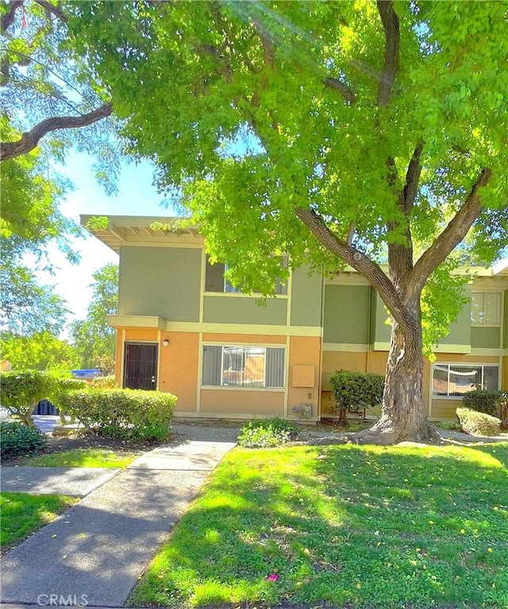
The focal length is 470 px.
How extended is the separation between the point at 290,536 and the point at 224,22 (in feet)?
22.6

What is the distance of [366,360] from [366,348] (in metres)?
0.43

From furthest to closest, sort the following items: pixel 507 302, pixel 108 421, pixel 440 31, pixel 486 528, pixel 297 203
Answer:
1. pixel 507 302
2. pixel 108 421
3. pixel 297 203
4. pixel 440 31
5. pixel 486 528

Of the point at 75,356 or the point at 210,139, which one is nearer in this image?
the point at 210,139

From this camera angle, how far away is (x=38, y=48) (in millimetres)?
9125

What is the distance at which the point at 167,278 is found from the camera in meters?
14.7

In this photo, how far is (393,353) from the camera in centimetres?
964

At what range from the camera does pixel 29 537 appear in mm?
4414

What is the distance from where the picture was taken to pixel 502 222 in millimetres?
10281

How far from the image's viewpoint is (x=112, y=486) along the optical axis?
6.05m

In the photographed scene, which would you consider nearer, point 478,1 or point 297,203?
point 478,1

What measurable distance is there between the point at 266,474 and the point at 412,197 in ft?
20.7

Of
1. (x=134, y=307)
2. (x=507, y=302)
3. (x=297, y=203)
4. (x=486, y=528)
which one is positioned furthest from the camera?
(x=507, y=302)

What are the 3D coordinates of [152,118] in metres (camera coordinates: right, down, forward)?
(-1.48, -2.71, 6.86)

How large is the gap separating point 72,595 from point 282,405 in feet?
37.3

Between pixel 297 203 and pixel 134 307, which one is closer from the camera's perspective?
pixel 297 203

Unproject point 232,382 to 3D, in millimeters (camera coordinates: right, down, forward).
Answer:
(-682, 2443, 14641)

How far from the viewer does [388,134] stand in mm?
7812

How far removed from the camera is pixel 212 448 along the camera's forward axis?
893 centimetres

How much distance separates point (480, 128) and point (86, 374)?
2779 cm

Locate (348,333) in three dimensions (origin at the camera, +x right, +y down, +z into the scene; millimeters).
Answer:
(3445, 1052, 17016)

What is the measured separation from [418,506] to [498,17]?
560 cm

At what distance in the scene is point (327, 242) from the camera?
8.71 m
